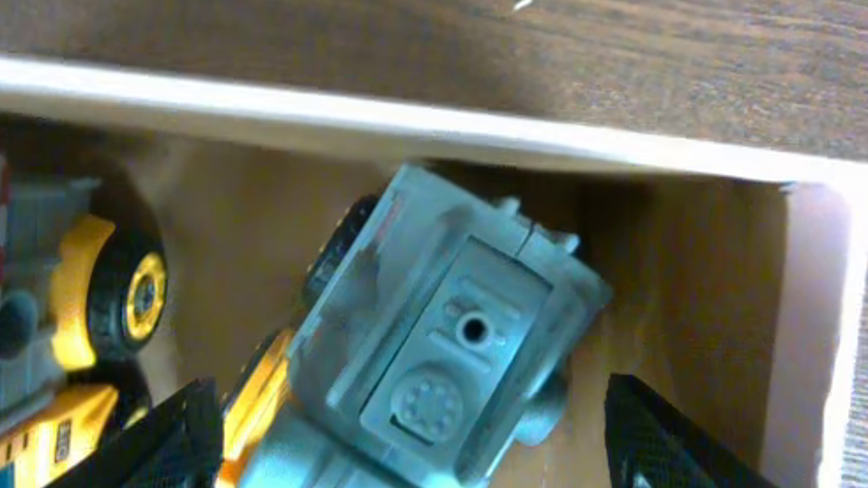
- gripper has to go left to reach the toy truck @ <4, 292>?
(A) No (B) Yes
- (B) Yes
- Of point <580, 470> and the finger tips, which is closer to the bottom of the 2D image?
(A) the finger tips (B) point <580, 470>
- (B) point <580, 470>
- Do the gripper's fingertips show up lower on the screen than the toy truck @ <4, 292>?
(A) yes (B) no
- (A) yes
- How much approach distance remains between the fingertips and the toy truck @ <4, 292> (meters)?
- 0.020 m
